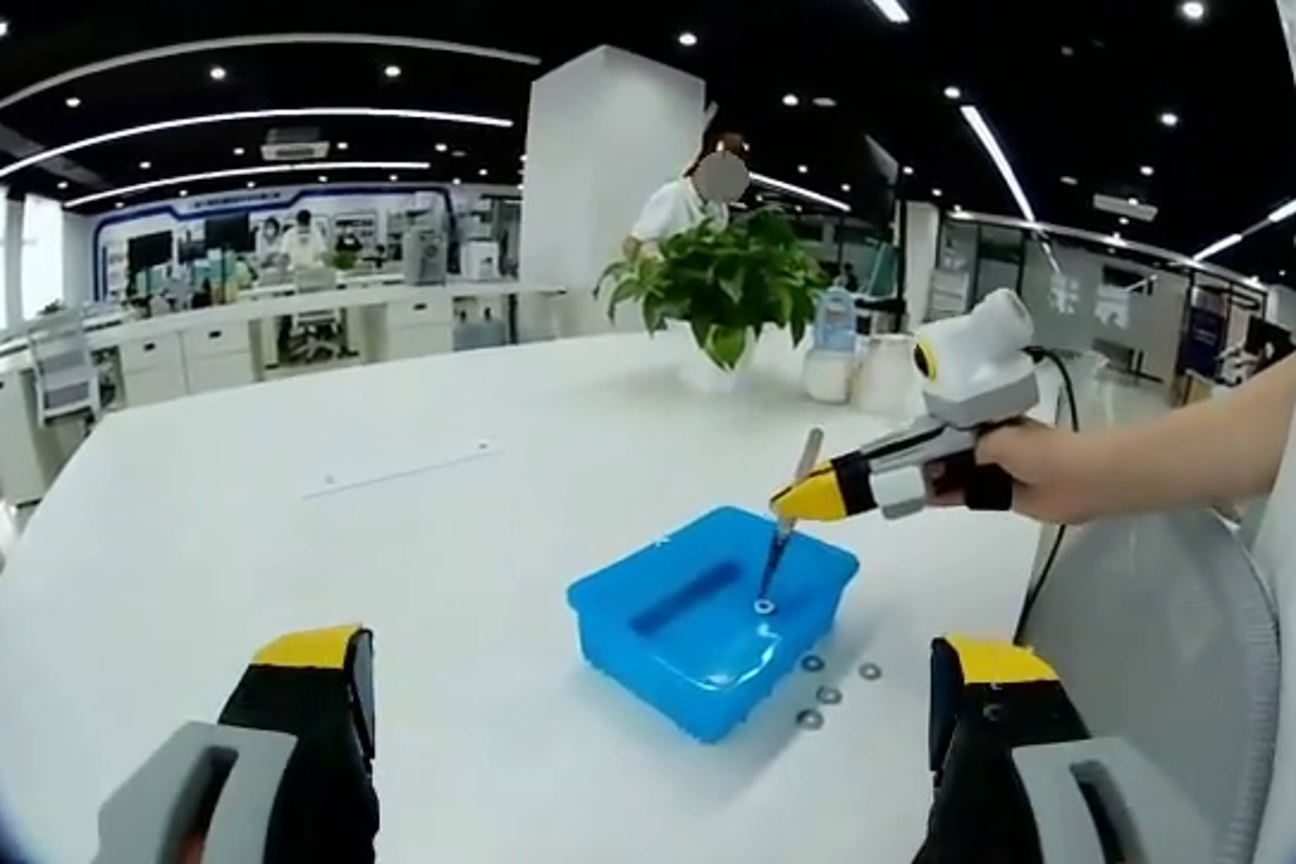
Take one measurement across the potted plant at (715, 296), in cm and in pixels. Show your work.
Actual size ≈ 31.6 cm
Opposite edges: (648, 326), (811, 256)
Size in pixels = √((811 − 648)² + (326 − 256)²) = 177 px
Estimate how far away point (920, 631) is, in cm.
30.8
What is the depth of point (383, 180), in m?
5.017
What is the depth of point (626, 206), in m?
3.160
